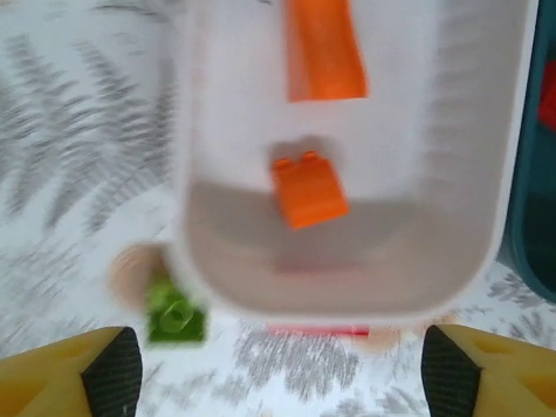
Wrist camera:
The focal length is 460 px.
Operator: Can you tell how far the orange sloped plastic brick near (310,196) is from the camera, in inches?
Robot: 9.3
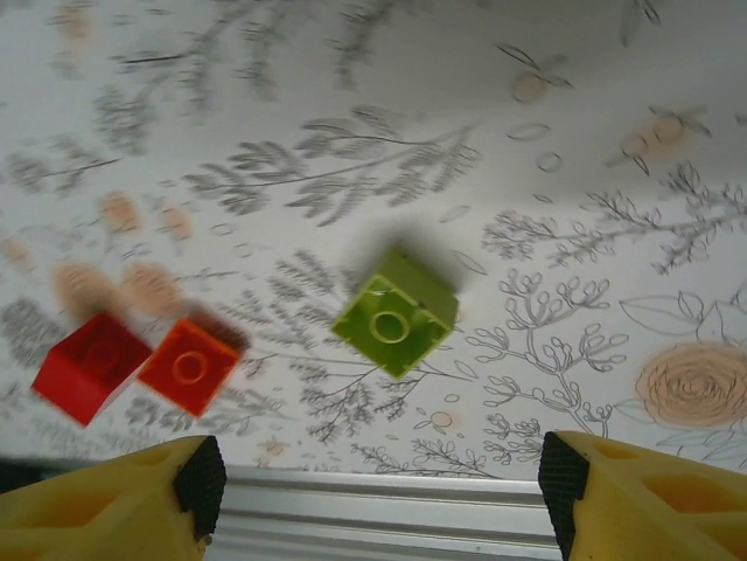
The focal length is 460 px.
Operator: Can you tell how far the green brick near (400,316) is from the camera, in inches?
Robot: 6.0
